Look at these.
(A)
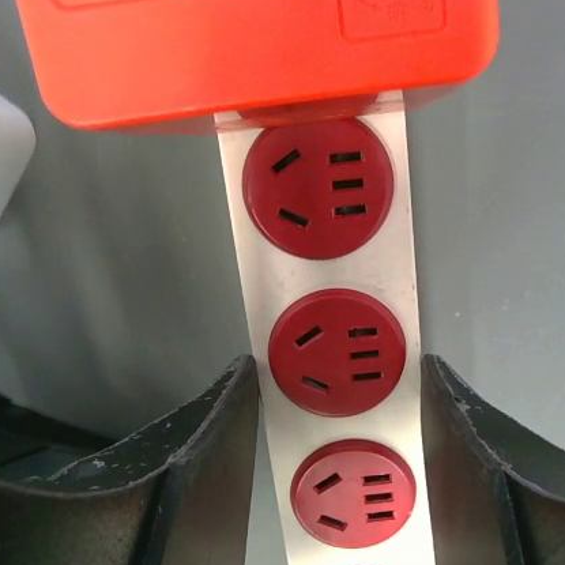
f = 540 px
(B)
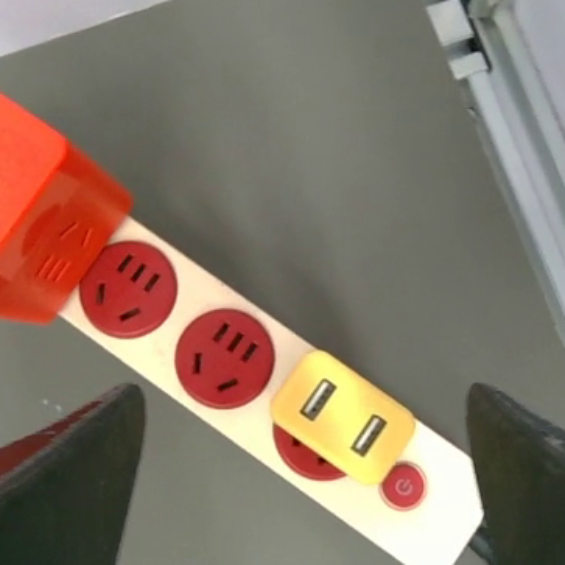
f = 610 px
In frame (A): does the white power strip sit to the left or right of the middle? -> right
